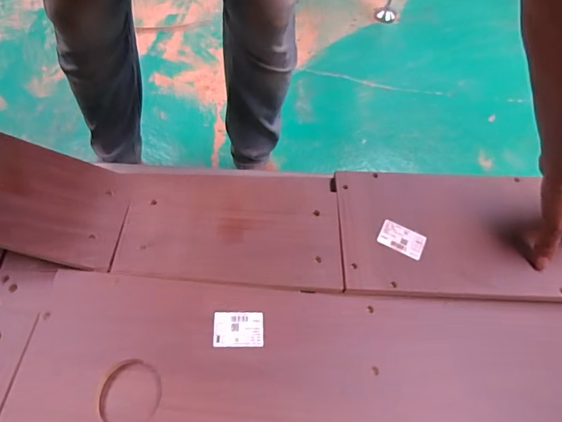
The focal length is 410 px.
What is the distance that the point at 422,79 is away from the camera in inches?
51.39

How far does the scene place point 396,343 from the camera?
55.2 centimetres

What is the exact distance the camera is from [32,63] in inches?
46.93

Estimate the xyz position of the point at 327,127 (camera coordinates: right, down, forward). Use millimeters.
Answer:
(129, -244, 1176)

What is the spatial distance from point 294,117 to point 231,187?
0.585 metres

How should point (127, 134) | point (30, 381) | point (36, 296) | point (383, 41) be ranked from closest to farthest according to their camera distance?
point (30, 381) < point (36, 296) < point (127, 134) < point (383, 41)

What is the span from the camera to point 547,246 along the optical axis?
565 millimetres

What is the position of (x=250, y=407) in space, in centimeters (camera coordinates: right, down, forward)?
(-3.8, 22.2, 51.0)

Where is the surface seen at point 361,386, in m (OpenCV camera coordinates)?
(0.092, 0.202, 0.528)

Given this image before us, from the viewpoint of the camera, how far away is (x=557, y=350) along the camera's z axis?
56.3 cm

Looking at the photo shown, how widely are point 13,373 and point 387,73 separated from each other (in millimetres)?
1238

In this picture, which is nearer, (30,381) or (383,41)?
(30,381)

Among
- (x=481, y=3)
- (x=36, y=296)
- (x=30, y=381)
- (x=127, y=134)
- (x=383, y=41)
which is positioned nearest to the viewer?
(x=30, y=381)

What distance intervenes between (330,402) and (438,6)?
150.1 cm

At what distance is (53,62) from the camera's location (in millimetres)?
1225

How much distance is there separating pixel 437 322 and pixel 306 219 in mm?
216

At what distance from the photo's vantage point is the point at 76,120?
1124 mm

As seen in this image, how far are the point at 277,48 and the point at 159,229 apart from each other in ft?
1.103

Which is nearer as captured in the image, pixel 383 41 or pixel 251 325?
pixel 251 325

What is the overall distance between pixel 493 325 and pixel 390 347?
140 millimetres

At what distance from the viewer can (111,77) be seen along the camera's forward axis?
2.233 feet

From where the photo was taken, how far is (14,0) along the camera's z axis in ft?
4.412
